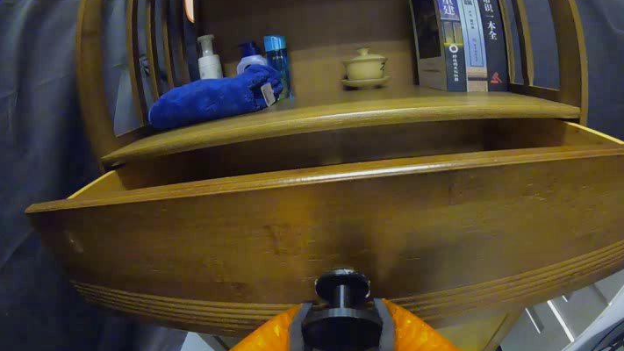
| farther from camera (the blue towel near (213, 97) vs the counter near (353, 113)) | The blue towel. |
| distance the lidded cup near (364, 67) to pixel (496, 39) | 234 mm. |
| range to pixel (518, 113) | 219 mm. |
